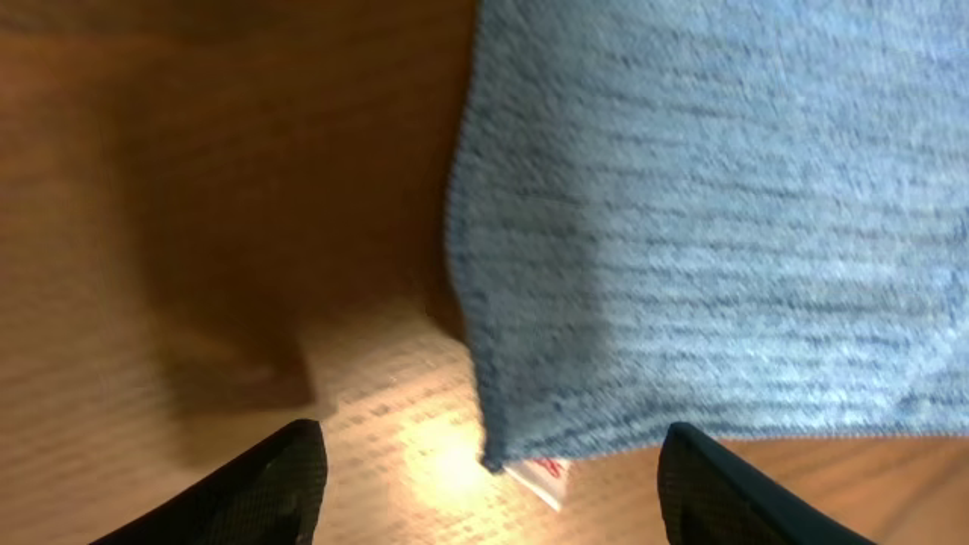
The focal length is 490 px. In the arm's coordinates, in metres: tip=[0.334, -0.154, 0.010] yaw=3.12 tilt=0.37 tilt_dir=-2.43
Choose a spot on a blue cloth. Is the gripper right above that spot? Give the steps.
Blue cloth: at (707, 206)
Spot straight below the gripper: (460, 400)
Gap right in the picture ≈ 0.060 m
Gap up in the picture ≈ 0.044 m
Picture right, in the arm's axes = (cos(yaw), sin(yaw)) = (cos(3.12), sin(3.12)) = (-1.000, 0.022)
Picture up, in the arm's axes = (-sin(yaw), cos(yaw)) = (-0.022, -1.000)
Move = gap right * picture right + gap up * picture up = 0.060 * (-1.000, 0.022) + 0.044 * (-0.022, -1.000) = (-0.061, -0.043) m
Target = tip + move = (0.334, -0.154) + (-0.061, -0.043) = (0.273, -0.197) m
Length of the move = sqrt((-0.061)^2 + (-0.043)^2) = 0.075 m
Lined up (within 0.02 m)? 0.075 >= 0.02, so no
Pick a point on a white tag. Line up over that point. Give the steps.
White tag: at (539, 474)
Spot straight below the gripper: (460, 400)
Gap right in the picture ≈ 0.019 m
Gap up in the picture ≈ -0.021 m
Picture right, in the arm's axes = (cos(yaw), sin(yaw)) = (cos(3.12), sin(3.12)) = (-1.000, 0.022)
Picture up, in the arm's axes = (-sin(yaw), cos(yaw)) = (-0.022, -1.000)
Move = gap right * picture right + gap up * picture up = 0.019 * (-1.000, 0.022) + (-0.021) * (-0.022, -1.000) = (-0.019, 0.021) m
Target = tip + move = (0.334, -0.154) + (-0.019, 0.021) = (0.315, -0.133) m
Length of the move = sqrt((-0.019)^2 + 0.021^2) = 0.028 m
Lined up to begin with (within 0.02 m)? 0.028 >= 0.02, so no
